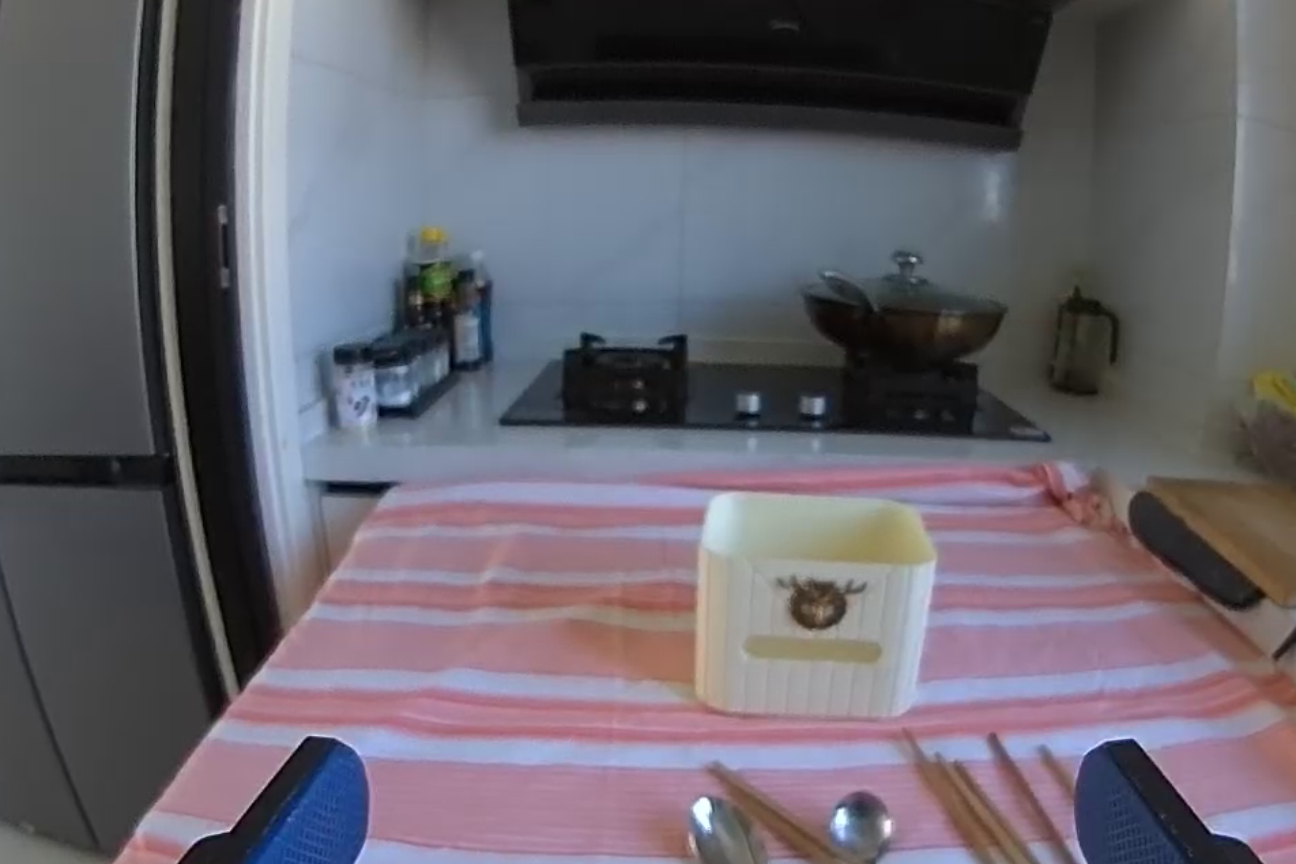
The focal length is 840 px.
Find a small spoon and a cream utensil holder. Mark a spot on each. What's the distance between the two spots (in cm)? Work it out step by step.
Small spoon: at (722, 842), depth ≈ 44.0 cm
Cream utensil holder: at (812, 591), depth ≈ 54.9 cm
Offset in the image plane ≈ 14.3 cm
Depth offset = 54.9 - 44.0 = 10.9 cm
Distance = sqrt(offset in the image plane^2 + depth offset^2) = sqrt(14.3^2 + 10.9^2) = 18.0 cm
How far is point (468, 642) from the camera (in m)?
0.661
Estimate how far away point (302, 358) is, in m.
0.971
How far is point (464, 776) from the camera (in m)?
0.505
